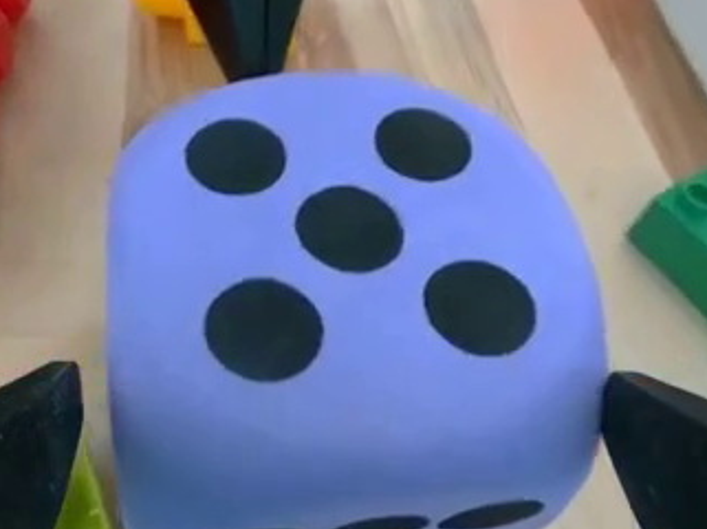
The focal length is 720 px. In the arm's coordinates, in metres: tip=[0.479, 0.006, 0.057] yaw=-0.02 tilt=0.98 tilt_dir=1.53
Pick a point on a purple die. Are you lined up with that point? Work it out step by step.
Purple die: pixel (357, 347)
Going straight down, the gripper lands at: (348, 395)
Error right in the image ≈ 0.000 m
Error up in the image ≈ 0.002 m
Image right, in the arm's axes = (cos(yaw), sin(yaw)) = (cos(-0.02), sin(-0.02)) = (1.000, -0.020)
Image up, in the arm's axes = (-sin(yaw), cos(yaw)) = (0.020, 1.000)
Move = error right × image right + error up × image up = 0.000 × (1.000, -0.020) + 0.002 × (0.020, 1.000) = (0.000, 0.002) m
New position = tip + move = (0.479, 0.006) + (0.000, 0.002) = (0.479, 0.008) m
Length of the move = √(0.000² + 0.002²) = 0.002 m
Lined up (within 0.02 m)? 0.002 < 0.02, so yes
